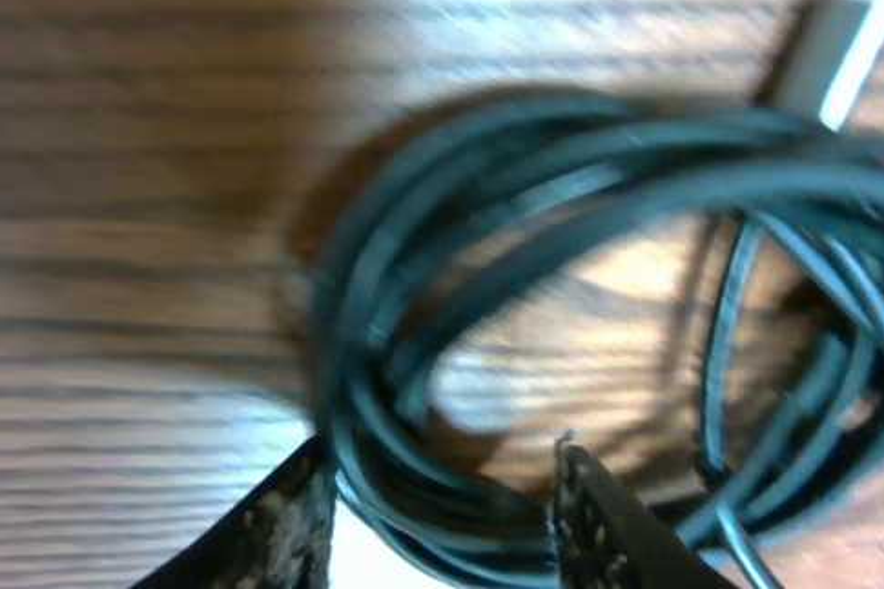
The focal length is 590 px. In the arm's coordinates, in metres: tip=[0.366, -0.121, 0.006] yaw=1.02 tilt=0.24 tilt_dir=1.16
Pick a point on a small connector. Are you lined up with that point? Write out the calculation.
Small connector: pixel (855, 13)
Where the gripper would land: (436, 432)
Gap right in the picture ≈ 0.067 m
Gap up in the picture ≈ 0.068 m
Picture right, in the arm's axes = (cos(yaw), sin(yaw)) = (cos(1.02), sin(1.02)) = (0.523, 0.852)
Picture up, in the arm's axes = (-sin(yaw), cos(yaw)) = (-0.852, 0.523)
Move = gap right × picture right + gap up × picture up = 0.067 × (0.523, 0.852) + 0.068 × (-0.852, 0.523) = (-0.023, 0.093) m
Goal = tip + move = (0.366, -0.121) + (-0.023, 0.093) = (0.343, -0.028) m
Distance to move = √((-0.023)² + 0.093²) = 0.096 m
Lined up (within 0.02 m)? 0.096 ≥ 0.02, so no
